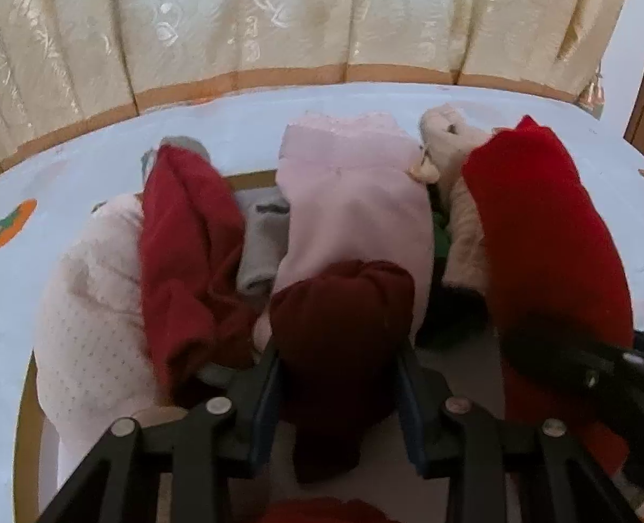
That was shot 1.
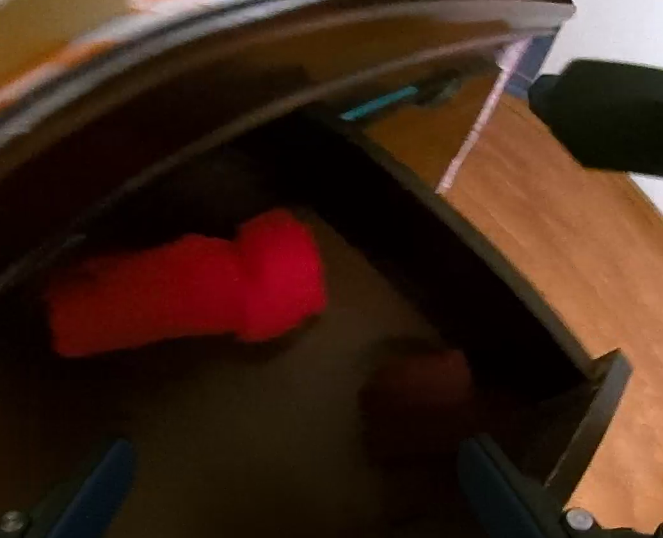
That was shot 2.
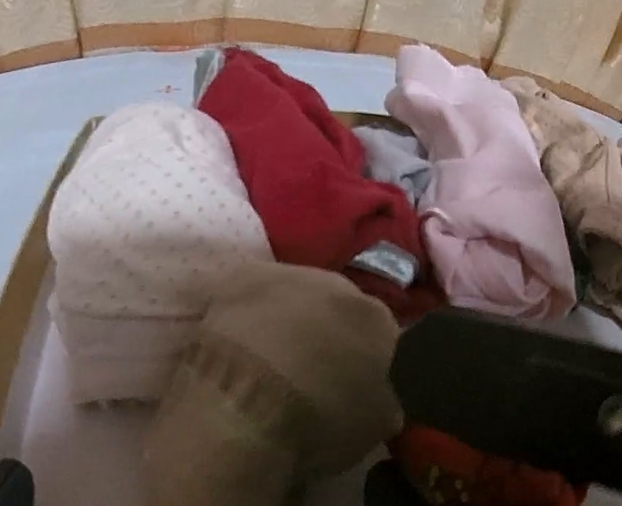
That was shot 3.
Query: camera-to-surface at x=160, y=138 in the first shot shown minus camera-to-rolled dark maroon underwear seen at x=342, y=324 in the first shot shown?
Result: About 23.9 centimeters
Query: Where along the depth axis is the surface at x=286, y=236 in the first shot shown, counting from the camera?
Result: About 15.3 centimeters
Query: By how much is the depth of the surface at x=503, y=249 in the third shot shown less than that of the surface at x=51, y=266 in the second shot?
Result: 6.6 centimeters
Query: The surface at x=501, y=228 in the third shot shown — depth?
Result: About 13.1 centimeters
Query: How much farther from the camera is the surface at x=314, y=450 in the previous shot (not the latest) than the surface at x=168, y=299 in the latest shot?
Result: 7.8 centimeters
